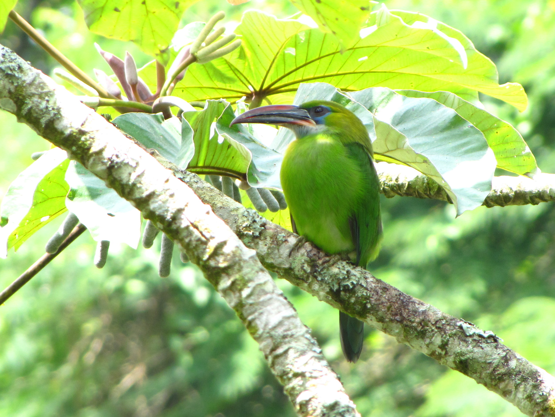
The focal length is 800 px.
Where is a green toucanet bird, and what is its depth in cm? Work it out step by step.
Location: (329, 187)
Endpoints: (307, 102), (358, 357)
Size in pixels = sqrt((358 - 307)^2 + (357 - 102)^2) = 260 px
True size ≈ 26.5 cm
Depth = focal length * true size / size in pixels = 800 * 26.5 / 260 = 81.5 cm
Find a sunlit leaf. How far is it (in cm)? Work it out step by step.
Location: (348, 69)
Endpoints: (187, 71), (520, 85)
Size in pixels = sqrt((520 - 187)^2 + (85 - 71)^2) = 333 px
True size ≈ 32.7 cm
Depth = focal length * true size / size in pixels = 800 * 32.7 / 333 = 78.6 cm
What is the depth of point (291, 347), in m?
0.51
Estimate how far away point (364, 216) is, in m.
0.82
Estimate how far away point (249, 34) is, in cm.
78.3
